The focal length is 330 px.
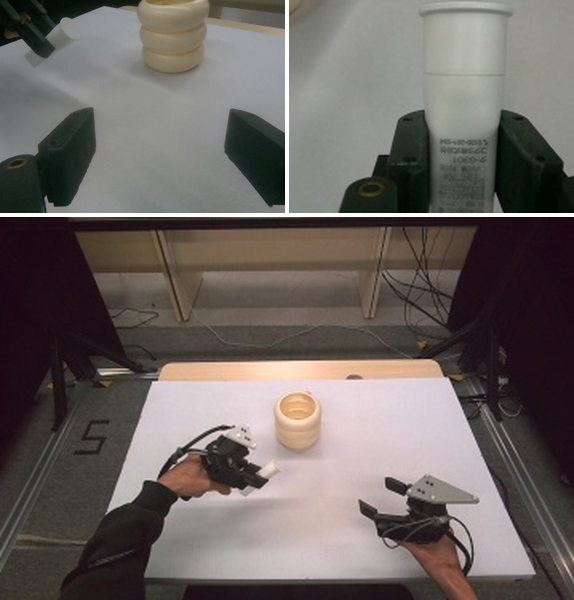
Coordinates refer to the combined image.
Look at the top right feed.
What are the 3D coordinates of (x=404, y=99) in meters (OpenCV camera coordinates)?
(-0.016, -0.004, 0.198)

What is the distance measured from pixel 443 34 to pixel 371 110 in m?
0.122

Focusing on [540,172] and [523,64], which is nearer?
[540,172]

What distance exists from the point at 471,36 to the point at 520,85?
13.8 cm

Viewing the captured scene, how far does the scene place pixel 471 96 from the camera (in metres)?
0.080

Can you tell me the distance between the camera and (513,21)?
22.5cm

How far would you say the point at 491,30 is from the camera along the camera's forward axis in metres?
0.079

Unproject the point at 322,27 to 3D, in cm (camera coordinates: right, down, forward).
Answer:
(-7.0, -5.1, 20.9)

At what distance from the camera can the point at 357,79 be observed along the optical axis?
0.199 m

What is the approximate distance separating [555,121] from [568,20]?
0.080m

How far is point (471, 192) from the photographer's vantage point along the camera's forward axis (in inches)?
3.60

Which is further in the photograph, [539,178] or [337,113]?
[337,113]

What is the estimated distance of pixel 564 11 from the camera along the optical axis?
23.3 cm

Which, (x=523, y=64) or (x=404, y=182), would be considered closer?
(x=404, y=182)

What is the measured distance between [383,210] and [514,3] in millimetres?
204

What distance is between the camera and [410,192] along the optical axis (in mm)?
73

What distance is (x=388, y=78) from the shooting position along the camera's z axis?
201 millimetres
